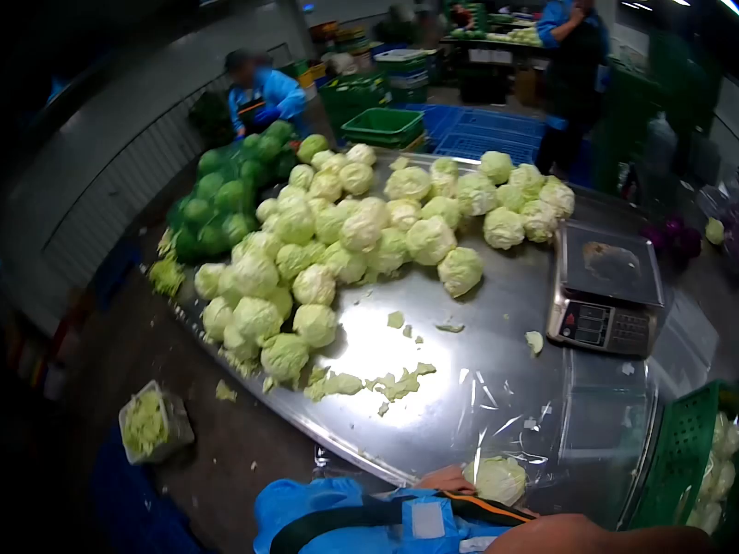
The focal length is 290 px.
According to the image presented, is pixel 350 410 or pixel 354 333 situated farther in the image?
pixel 354 333

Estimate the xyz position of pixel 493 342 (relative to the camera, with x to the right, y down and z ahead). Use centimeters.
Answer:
(31.8, 17.1, 67.1)

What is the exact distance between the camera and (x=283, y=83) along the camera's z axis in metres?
1.486

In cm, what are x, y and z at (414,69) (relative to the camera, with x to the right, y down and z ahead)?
(67.4, -331.1, 361.7)

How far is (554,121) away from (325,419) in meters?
2.146

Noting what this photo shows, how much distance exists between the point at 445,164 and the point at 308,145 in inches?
28.35

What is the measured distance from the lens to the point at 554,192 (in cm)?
75.5

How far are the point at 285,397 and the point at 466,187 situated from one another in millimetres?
788

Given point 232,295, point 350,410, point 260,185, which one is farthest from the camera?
point 260,185

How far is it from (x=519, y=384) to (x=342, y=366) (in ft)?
1.501

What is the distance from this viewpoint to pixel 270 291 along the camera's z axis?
73.6 cm

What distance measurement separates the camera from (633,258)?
555 millimetres

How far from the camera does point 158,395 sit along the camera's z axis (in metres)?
1.461

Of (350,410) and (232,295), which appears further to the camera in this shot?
(232,295)

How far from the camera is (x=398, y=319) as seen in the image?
2.536 feet

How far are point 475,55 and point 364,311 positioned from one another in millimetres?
5988

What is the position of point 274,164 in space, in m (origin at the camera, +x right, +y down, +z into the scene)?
(-0.498, -0.581, 1.340)

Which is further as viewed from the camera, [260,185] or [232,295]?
[260,185]

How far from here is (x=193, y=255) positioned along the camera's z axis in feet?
3.648

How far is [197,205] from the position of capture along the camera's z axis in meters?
1.083

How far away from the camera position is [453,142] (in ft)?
8.709

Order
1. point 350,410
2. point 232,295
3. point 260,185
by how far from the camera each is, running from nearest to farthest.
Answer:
1. point 350,410
2. point 232,295
3. point 260,185

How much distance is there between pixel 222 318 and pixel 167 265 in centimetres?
66.5
